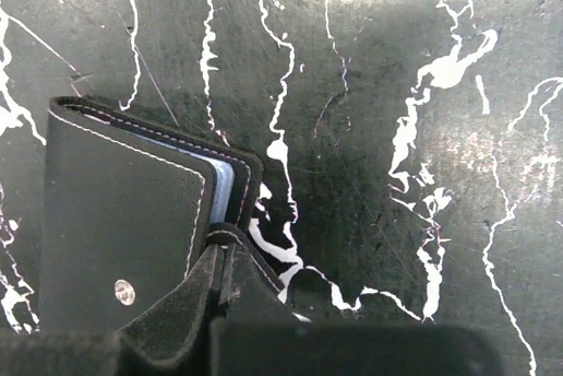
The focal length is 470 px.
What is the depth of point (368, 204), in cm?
15.6
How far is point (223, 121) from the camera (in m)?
0.16
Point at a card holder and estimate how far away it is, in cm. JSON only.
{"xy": [128, 191], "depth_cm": 15.0}
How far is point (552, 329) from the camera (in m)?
0.15
